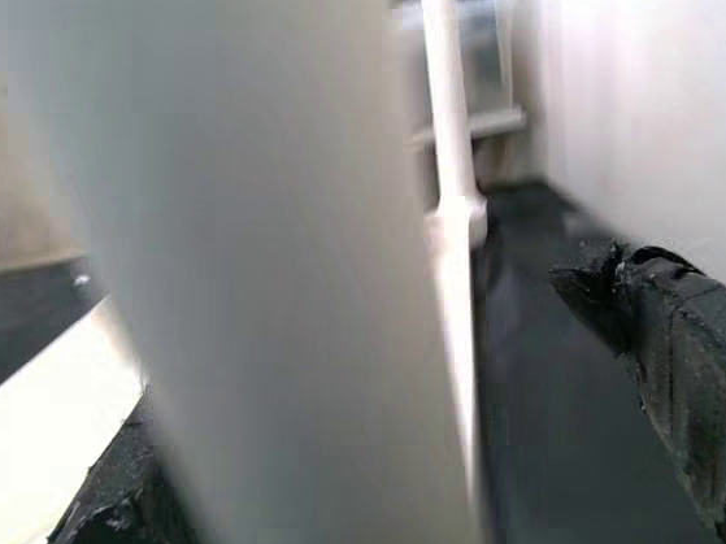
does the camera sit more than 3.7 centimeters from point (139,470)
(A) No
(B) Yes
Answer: (B)
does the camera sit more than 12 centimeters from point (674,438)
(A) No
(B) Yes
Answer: (A)
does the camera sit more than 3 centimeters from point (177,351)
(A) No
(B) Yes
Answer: (B)
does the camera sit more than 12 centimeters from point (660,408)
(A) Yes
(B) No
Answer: (B)
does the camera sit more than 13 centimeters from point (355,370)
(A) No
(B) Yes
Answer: (A)
